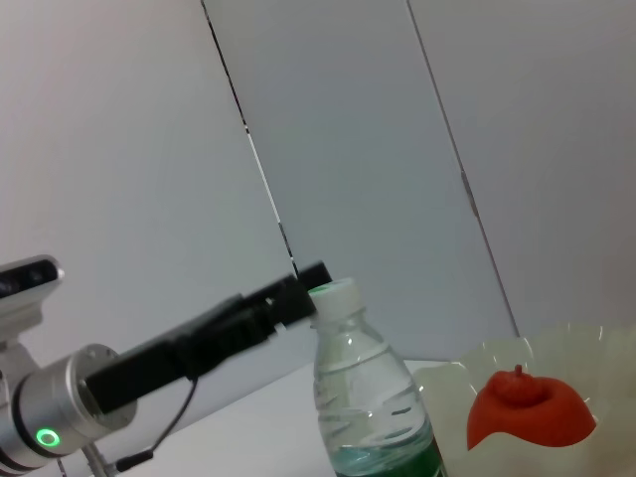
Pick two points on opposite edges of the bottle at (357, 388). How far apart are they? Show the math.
Physical size ~ 5.5 cm
Edges: (315, 403), (408, 372)
Apparent size = sqrt((408 - 315)**2 + (403 - 372)**2) = 98 px
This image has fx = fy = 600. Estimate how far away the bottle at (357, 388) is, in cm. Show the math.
Depth = focal length * physical size / apparent size = 600 * 5.5 / 98 = 33.7 cm
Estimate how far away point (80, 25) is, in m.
0.839
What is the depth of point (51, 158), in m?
0.796
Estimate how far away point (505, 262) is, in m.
0.615
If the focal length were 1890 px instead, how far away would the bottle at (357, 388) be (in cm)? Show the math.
Depth = focal length * physical size / apparent size = 1890 * 5.5 / 98 = 106.1 cm
